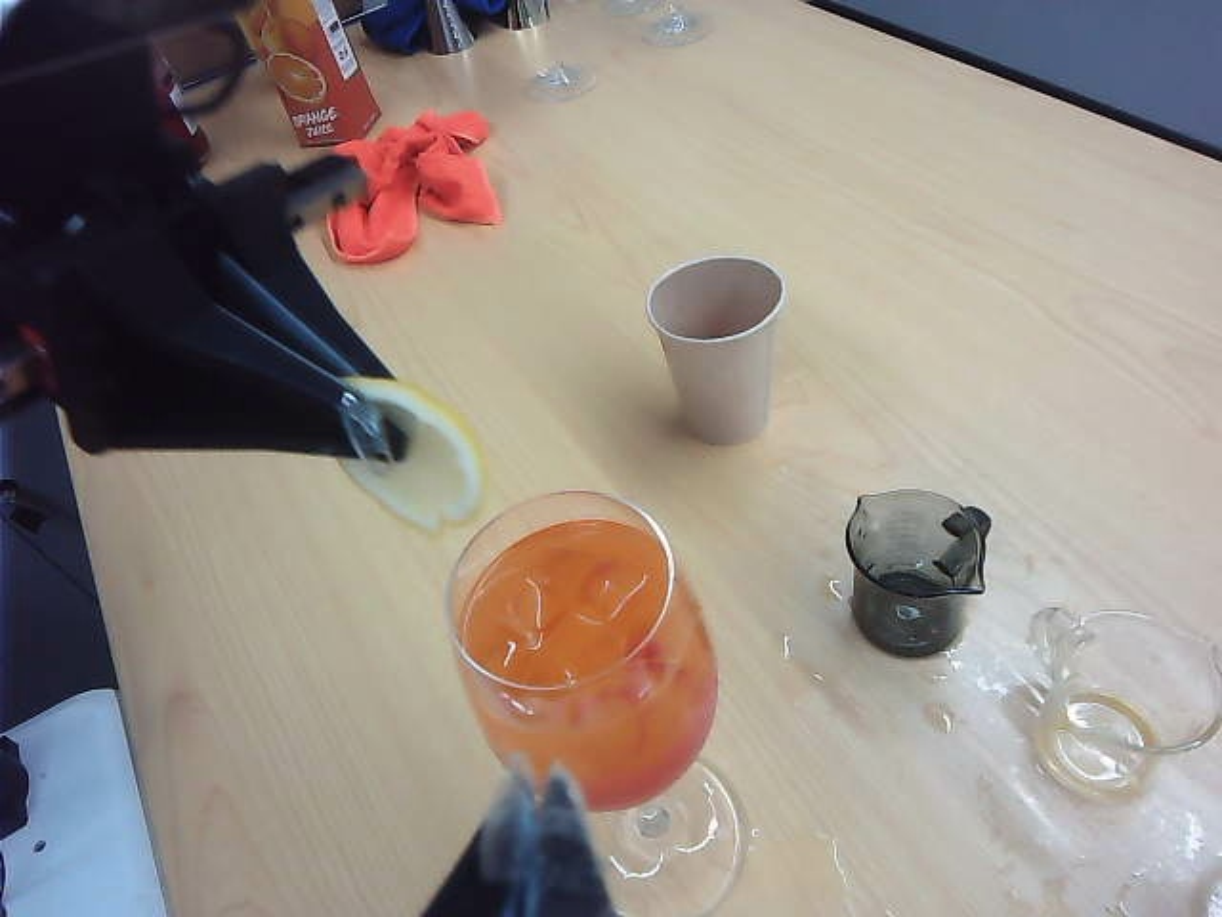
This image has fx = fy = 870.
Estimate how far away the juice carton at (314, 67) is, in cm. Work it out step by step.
Actual span ≈ 8.1 cm
Endpoints: (275, 85), (353, 50)
Span in pixels = √((353 − 275)² + (85 − 50)²) = 85 px
Depth = focal length × actual span ÷ span in pixels = 870 × 8.1 ÷ 85 = 82.9 cm
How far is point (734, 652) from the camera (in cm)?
43.4
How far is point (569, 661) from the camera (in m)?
0.24
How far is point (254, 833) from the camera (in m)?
0.41
